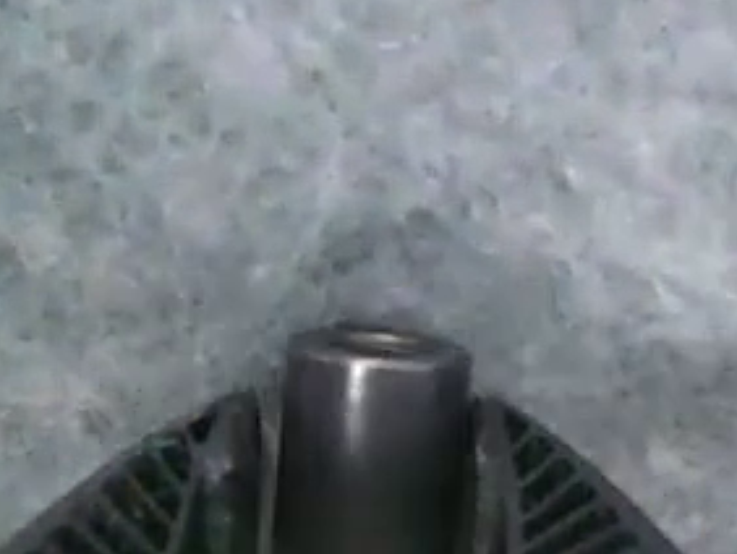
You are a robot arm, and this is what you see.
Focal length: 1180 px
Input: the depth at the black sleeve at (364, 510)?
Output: 117 mm.
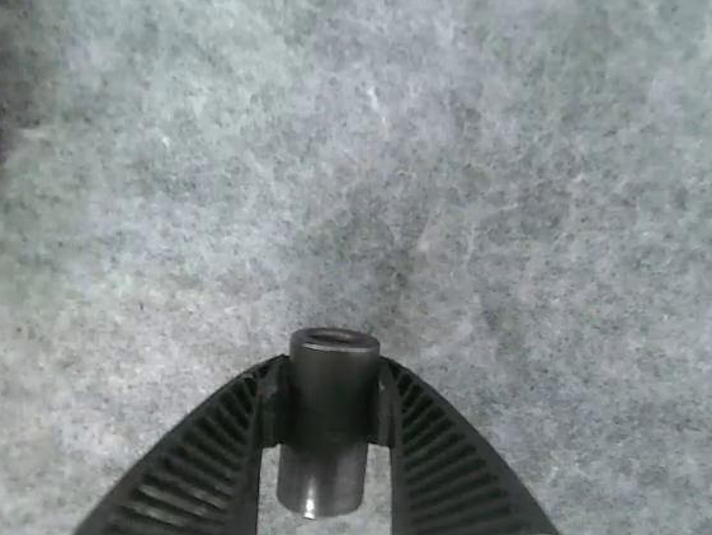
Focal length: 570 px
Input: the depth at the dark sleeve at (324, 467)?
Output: 116 mm.
